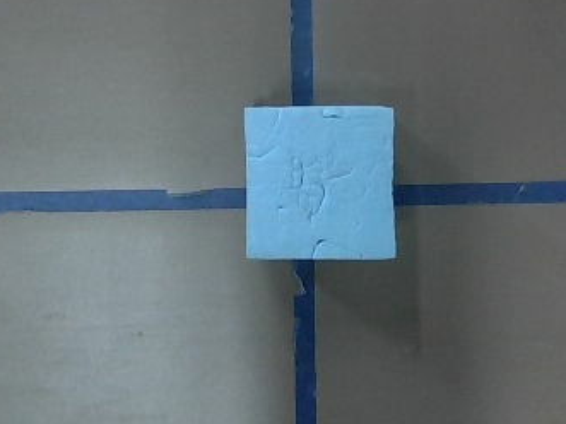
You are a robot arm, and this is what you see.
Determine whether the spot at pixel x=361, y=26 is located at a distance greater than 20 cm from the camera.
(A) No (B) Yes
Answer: B
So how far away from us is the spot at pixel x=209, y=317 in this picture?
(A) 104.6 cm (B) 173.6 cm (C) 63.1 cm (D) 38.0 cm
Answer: D
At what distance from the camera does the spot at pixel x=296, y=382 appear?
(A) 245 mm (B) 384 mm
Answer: B
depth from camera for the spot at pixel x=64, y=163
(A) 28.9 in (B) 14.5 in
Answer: B
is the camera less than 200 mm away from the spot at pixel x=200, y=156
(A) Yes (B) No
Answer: B
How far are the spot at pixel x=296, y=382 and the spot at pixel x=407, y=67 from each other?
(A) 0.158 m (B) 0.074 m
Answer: A
